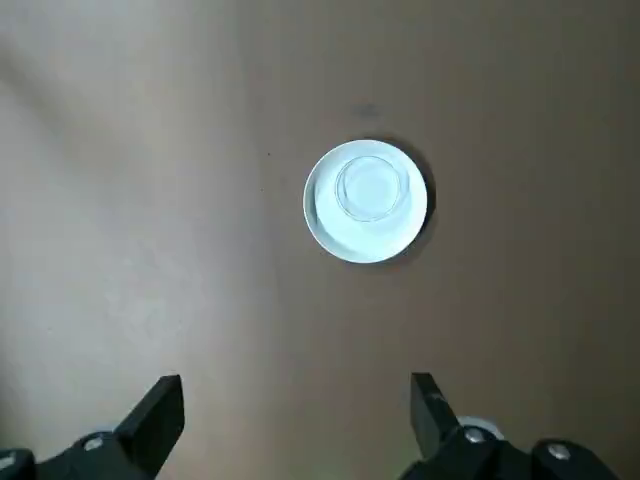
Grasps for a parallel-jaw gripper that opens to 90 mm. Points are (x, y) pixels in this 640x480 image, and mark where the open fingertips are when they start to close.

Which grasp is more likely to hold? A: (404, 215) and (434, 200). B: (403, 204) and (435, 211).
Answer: B

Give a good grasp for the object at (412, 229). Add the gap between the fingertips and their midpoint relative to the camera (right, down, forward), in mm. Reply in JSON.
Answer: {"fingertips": [[404, 185], [427, 175]], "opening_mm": 37, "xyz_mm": [142, -92, 580]}

